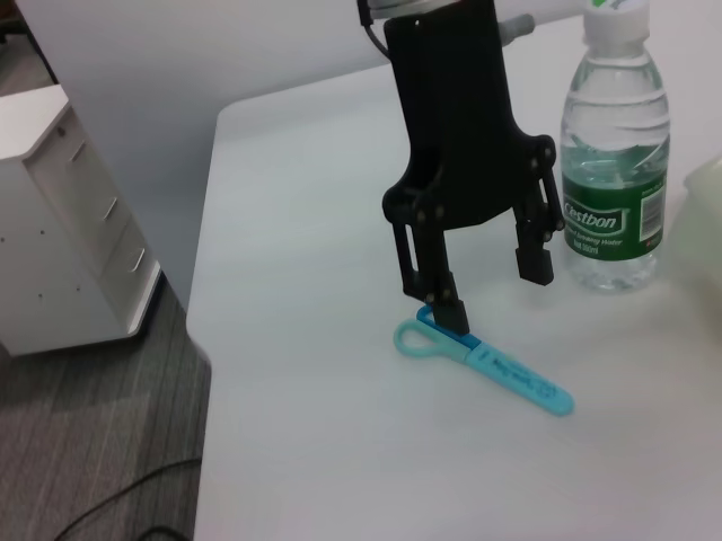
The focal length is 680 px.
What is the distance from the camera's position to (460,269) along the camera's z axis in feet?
1.596

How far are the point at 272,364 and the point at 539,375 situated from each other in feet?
0.566

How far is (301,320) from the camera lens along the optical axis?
479mm

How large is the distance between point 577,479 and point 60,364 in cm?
162.7

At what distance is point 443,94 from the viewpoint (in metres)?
0.319

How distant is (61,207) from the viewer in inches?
59.66

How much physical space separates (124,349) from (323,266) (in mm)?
1329

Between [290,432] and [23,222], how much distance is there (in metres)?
1.304

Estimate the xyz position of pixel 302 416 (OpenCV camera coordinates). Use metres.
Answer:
(-0.040, 0.087, 0.412)

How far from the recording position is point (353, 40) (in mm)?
785

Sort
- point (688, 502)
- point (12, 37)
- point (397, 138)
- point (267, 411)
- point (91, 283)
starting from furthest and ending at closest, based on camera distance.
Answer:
point (12, 37) > point (91, 283) > point (397, 138) > point (267, 411) > point (688, 502)

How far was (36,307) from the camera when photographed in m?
1.628

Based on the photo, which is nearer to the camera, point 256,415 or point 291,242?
point 256,415

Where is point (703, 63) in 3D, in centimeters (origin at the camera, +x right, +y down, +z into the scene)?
(31.2, -19.5, 64.4)

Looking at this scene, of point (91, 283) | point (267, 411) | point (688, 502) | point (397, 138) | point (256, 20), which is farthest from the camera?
point (91, 283)

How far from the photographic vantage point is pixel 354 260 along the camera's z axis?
520 millimetres

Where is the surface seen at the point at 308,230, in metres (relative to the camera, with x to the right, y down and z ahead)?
(-0.050, -0.035, 0.565)

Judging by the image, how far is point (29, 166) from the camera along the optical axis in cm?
142.7

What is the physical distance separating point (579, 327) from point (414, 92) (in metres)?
0.188

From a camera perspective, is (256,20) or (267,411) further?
(256,20)

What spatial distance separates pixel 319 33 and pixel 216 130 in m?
0.161

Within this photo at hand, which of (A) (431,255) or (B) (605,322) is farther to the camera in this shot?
(B) (605,322)

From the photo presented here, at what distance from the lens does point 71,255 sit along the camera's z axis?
1545 millimetres
